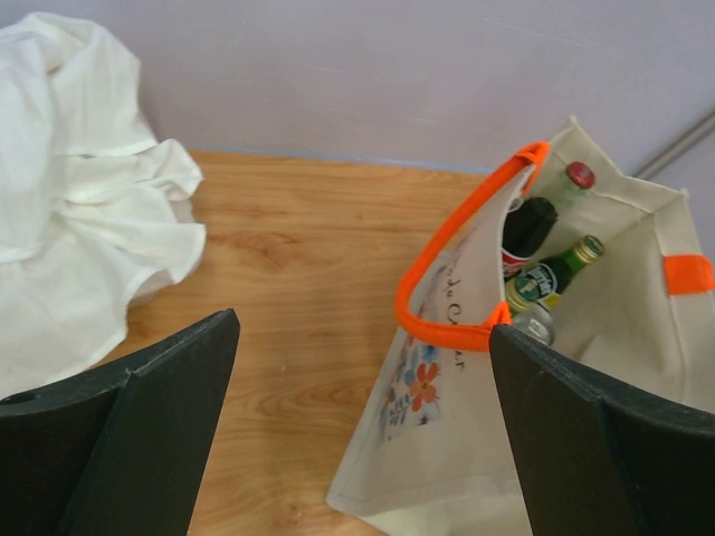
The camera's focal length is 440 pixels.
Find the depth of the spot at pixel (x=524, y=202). It's about 424mm away.
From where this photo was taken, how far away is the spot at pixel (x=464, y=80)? It's roughly 560mm from the lens.
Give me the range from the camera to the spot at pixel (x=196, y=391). It's about 113mm away.
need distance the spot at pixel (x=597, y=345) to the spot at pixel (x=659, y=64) Around 448mm.
